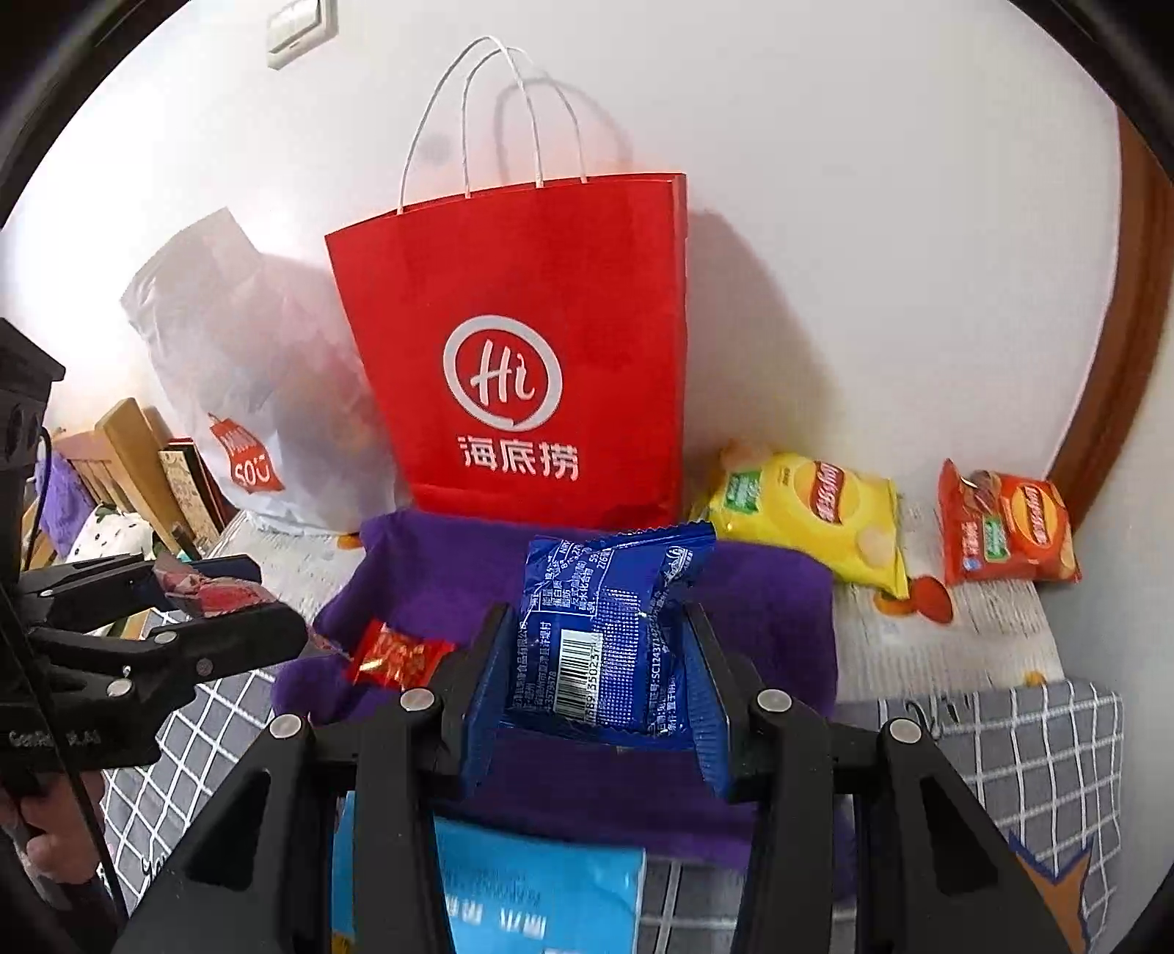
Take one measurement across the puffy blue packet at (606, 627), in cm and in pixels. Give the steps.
Actual size ≈ 4.1 cm
Edge pixels: (519, 617), (681, 636)
Size in the image = √((681 − 519)² + (636 − 617)²) = 163 px
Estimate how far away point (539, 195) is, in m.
0.193
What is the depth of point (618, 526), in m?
0.335
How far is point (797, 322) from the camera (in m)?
0.320
